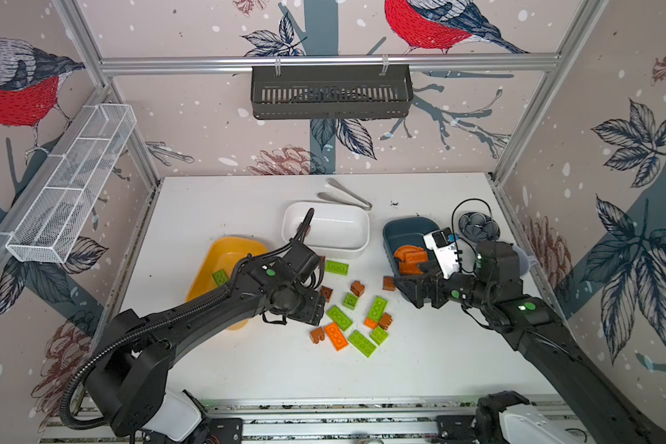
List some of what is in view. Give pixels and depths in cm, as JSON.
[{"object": "black hanging wire basket", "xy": [330, 94], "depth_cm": 108.7}, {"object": "dark patterned ceramic bowl", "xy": [475, 224], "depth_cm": 107.2}, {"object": "green 2x3 lego on orange", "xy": [376, 310], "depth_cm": 91.7}, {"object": "metal tongs", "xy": [341, 193], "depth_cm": 121.2}, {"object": "brown 2x2 lego on side", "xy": [356, 287], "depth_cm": 94.9}]
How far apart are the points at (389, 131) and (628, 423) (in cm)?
90.9
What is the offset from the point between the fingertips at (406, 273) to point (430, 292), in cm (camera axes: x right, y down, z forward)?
2.1, 2.2, -9.3
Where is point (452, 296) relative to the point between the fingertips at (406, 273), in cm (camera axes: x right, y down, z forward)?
6.0, 2.7, -10.3
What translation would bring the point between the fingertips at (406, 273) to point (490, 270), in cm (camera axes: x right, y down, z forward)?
9.8, -3.4, -16.9
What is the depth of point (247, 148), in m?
1.22
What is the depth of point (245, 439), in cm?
75.6
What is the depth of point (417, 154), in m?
1.24
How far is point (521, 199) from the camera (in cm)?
115.4
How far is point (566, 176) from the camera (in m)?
0.94
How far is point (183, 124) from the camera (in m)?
1.13
